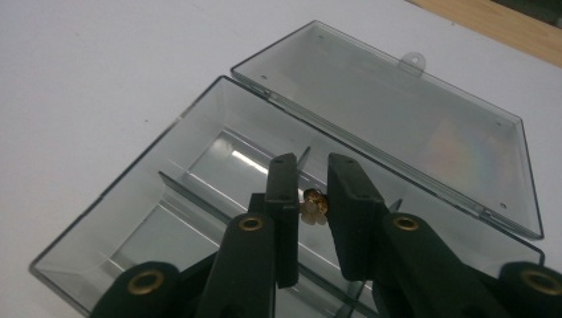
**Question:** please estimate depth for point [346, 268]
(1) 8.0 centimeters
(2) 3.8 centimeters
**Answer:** 1

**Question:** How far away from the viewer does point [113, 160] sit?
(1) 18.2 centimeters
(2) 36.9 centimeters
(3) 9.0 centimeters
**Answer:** 1

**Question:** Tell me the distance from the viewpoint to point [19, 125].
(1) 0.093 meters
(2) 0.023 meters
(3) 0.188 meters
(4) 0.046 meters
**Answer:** 3

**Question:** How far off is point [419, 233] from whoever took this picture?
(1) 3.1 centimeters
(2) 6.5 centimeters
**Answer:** 2

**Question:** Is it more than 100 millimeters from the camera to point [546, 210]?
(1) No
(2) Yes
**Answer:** 2

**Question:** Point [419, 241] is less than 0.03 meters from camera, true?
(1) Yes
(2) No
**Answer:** 2

